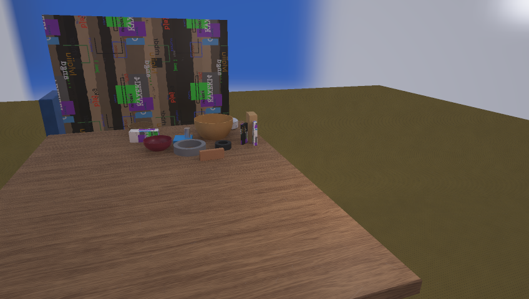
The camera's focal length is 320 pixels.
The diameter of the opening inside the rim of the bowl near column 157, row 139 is 8.7 cm.
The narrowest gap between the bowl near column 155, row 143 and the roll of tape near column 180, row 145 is 1.1 cm.
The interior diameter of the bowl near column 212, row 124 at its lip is 13.6 cm.
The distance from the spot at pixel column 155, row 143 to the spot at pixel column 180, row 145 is 9.4 cm.
